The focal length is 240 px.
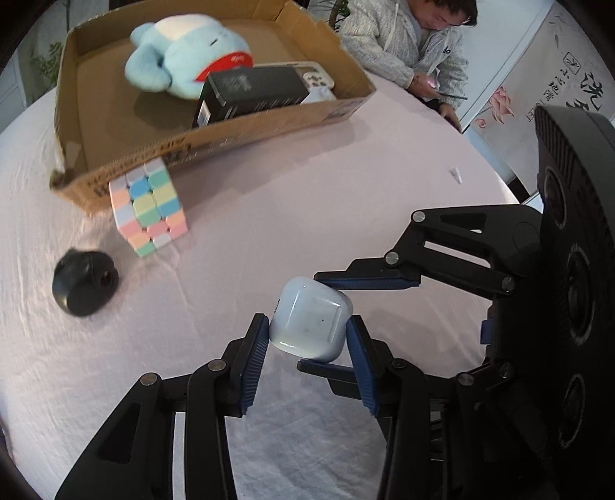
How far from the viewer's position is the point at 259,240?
218 mm

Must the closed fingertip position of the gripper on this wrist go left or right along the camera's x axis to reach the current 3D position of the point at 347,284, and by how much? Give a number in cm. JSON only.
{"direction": "right", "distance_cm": 2.3}

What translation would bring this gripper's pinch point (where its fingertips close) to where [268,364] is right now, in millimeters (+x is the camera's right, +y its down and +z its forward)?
(-30, 53, 44)

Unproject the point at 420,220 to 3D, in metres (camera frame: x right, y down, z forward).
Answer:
(0.061, -0.019, 0.116)

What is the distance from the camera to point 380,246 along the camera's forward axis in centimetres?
25.3

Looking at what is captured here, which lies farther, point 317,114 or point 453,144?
point 453,144

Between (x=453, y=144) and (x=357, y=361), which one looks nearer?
(x=357, y=361)

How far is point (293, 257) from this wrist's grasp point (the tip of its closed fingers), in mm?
96

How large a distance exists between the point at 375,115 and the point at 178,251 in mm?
418

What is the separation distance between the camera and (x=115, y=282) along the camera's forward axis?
150mm

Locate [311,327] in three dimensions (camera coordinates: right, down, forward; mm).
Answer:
(3, 38, 120)

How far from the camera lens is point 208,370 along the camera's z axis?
74 mm

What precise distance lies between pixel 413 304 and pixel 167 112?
36.5cm

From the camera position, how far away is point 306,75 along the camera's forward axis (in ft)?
1.064

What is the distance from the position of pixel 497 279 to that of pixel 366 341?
0.068 metres

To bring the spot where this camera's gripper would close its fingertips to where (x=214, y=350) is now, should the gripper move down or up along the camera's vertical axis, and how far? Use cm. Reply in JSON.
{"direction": "down", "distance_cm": 4.1}

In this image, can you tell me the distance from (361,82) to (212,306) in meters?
0.382

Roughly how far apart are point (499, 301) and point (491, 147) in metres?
1.995

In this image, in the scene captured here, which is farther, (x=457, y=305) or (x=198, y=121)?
(x=457, y=305)

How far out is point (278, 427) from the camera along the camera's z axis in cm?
15.2

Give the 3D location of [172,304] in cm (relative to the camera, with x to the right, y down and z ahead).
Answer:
(-11.1, 4.1, 17.2)

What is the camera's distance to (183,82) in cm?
17.3

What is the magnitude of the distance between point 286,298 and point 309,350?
31mm

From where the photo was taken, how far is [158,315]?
0.541ft

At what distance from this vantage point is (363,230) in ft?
0.837

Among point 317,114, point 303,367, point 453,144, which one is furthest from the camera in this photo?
point 453,144

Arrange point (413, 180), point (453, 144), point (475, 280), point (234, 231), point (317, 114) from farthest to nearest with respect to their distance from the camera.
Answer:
point (453, 144) > point (413, 180) > point (317, 114) > point (234, 231) > point (475, 280)
